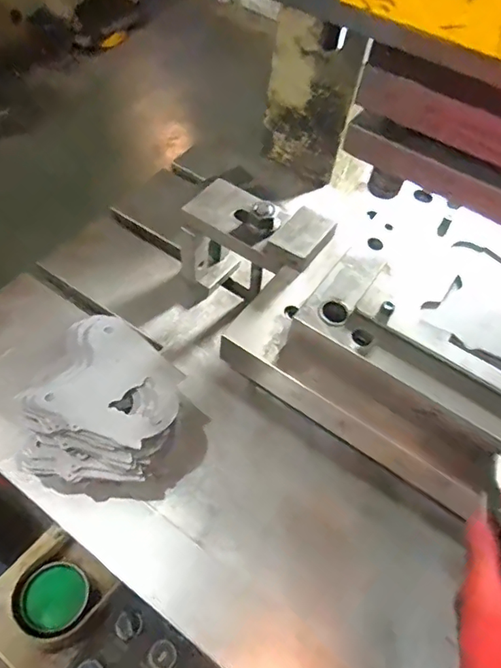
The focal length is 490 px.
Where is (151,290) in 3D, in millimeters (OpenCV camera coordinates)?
(-149, -65, 729)

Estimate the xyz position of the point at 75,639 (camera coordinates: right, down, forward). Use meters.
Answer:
(-0.190, 0.331, 0.521)

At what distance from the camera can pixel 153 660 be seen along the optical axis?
51.9cm

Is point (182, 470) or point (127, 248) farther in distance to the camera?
point (127, 248)

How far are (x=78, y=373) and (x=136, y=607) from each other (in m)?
0.276

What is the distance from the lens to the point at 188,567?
1.726 feet

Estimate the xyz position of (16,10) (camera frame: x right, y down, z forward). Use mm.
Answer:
(-1086, -1500, 2242)

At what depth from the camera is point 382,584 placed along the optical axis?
1.730ft

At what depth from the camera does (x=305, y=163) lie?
0.866 meters

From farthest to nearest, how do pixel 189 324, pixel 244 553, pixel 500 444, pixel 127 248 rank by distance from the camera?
pixel 127 248, pixel 189 324, pixel 244 553, pixel 500 444

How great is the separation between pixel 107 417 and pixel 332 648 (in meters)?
0.326

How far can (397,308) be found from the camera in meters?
0.479

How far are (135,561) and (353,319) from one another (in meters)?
0.353

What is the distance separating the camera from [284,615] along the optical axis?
509 millimetres

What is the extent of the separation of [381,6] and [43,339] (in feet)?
1.964

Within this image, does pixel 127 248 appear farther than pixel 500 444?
Yes

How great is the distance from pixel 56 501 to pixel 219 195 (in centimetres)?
41.4

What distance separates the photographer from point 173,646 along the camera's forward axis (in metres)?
0.530

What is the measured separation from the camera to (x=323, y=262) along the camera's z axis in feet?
1.827

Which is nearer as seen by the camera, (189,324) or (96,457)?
(96,457)

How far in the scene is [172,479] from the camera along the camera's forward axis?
56.0 centimetres

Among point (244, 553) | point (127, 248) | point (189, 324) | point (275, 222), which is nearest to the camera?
point (244, 553)

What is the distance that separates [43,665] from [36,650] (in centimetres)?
1.7
